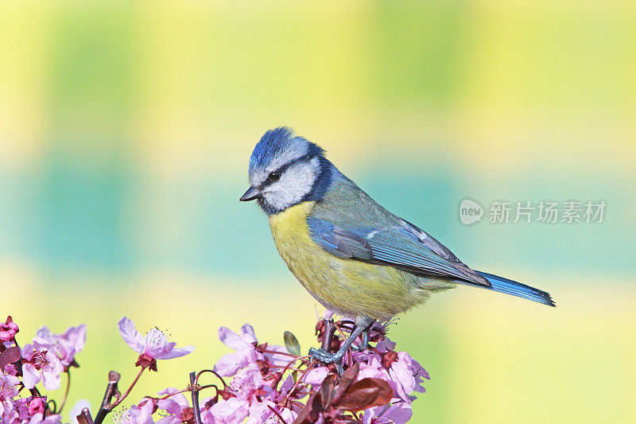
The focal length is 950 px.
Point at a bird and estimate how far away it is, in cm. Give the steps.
Position in the image: (352, 241)
Opposite edges: (250, 169), (552, 305)
Span in the image = √((552 − 250)² + (305 − 169)²) = 331 px
Physical span ≈ 11.0 cm
Distance = focal length × physical span / span in the image = 950 × 11.0 / 331 = 31.6 cm
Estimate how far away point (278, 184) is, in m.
0.320
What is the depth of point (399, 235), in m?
0.319
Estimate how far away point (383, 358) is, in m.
0.244
